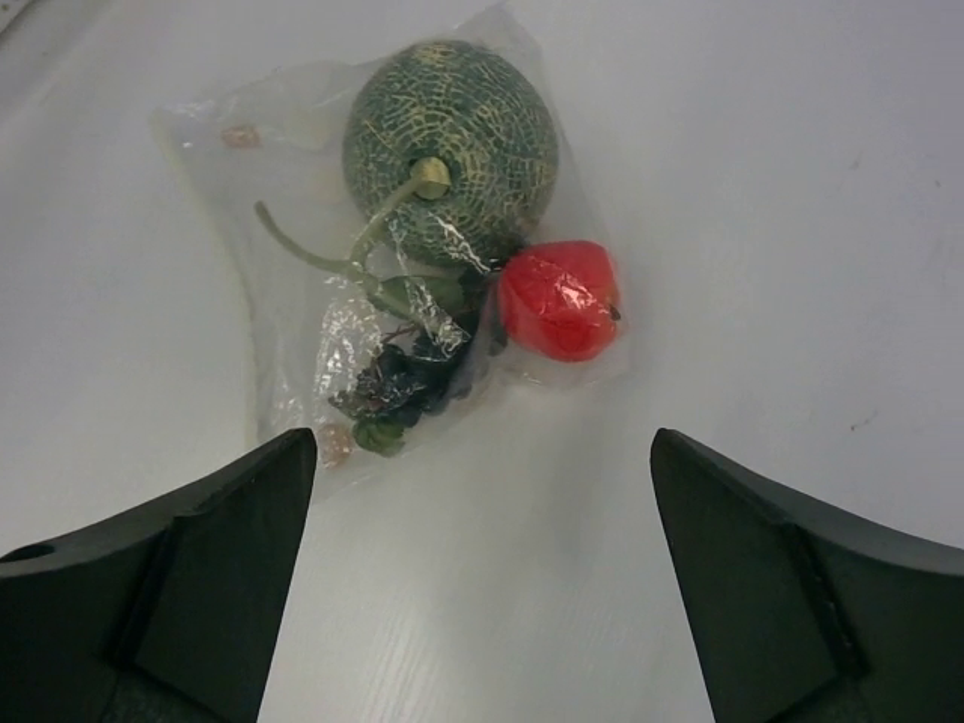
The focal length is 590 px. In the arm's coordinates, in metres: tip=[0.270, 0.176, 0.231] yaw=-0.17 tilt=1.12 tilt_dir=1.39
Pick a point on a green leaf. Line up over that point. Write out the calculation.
Green leaf: pixel (416, 294)
Where the gripper would land: (476, 488)
Gap right in the image ≈ -0.034 m
Gap up in the image ≈ 0.101 m
Image right, in the arm's axes = (cos(yaw), sin(yaw)) = (cos(-0.17), sin(-0.17)) = (0.986, -0.169)
Image up, in the arm's axes = (-sin(yaw), cos(yaw)) = (0.169, 0.986)
Move = gap right × image right + gap up × image up = -0.034 × (0.986, -0.169) + 0.101 × (0.169, 0.986) = (-0.016, 0.105) m
Goal = tip + move = (0.270, 0.176) + (-0.016, 0.105) = (0.254, 0.281) m
Distance to move = √((-0.016)² + 0.105²) = 0.106 m
Lined up before moving (within 0.02 m)? 0.106 ≥ 0.02, so no
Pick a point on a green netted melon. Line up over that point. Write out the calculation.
Green netted melon: pixel (449, 101)
Where the gripper would land: (476, 488)
Gap right in the image ≈ -0.014 m
Gap up in the image ≈ 0.177 m
Image right, in the arm's axes = (cos(yaw), sin(yaw)) = (cos(-0.17), sin(-0.17)) = (0.986, -0.169)
Image up, in the arm's axes = (-sin(yaw), cos(yaw)) = (0.169, 0.986)
Move = gap right × image right + gap up × image up = -0.014 × (0.986, -0.169) + 0.177 × (0.169, 0.986) = (0.016, 0.177) m
Goal = tip + move = (0.270, 0.176) + (0.016, 0.177) = (0.286, 0.353) m
Distance to move = √(0.016² + 0.177²) = 0.178 m
Lined up before moving (within 0.02 m)? 0.178 ≥ 0.02, so no
